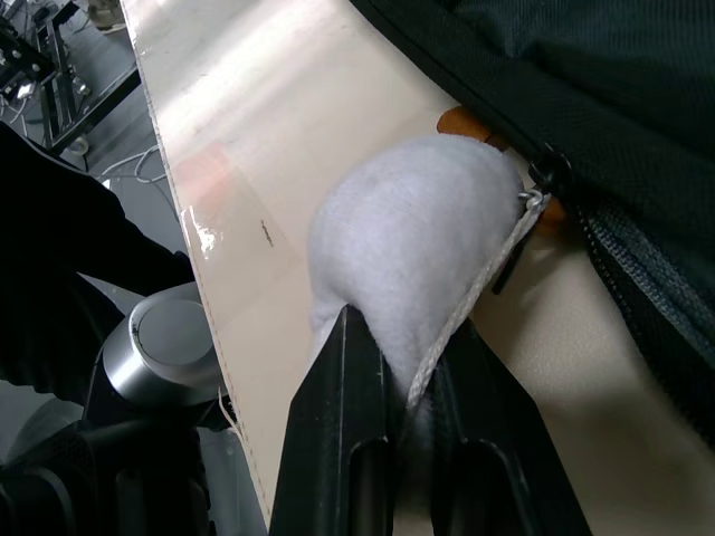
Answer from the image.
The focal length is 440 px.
**depth from camera for the spot at (469, 270)
In cm, please. Return JSON.**
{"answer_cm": 7.6}

**depth from camera for the spot at (394, 248)
In cm, please. Return JSON.**
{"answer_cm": 7.2}

**depth from camera for the spot at (530, 364)
In cm, please. Return JSON.**
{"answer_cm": 9.7}

**depth from camera for the spot at (463, 154)
In cm, please. Return JSON.**
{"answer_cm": 8.8}

**depth from camera for the spot at (478, 22)
In cm, please. Return JSON.**
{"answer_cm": 11.5}

